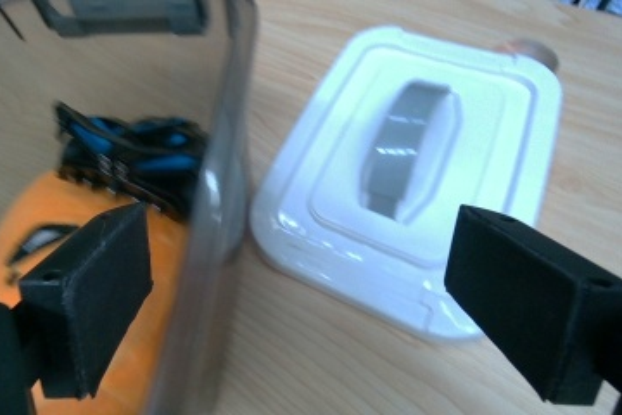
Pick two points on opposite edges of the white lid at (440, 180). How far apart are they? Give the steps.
Physical span ≈ 17.4 cm
Opposite edges: (303, 116), (533, 224)
Span in the image = sqrt((533 - 303)^2 + (224 - 116)^2) = 254 px
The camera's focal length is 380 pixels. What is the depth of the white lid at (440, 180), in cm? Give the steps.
Depth = focal length * physical span / span in the image = 380 * 17.4 / 254 = 26.0 cm
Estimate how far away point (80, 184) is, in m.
0.16
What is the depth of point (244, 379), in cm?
21.7
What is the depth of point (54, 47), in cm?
38.3
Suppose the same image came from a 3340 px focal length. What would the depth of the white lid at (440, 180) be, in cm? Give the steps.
Depth = focal length * physical span / span in the image = 3340 * 17.4 / 254 = 228.8 cm
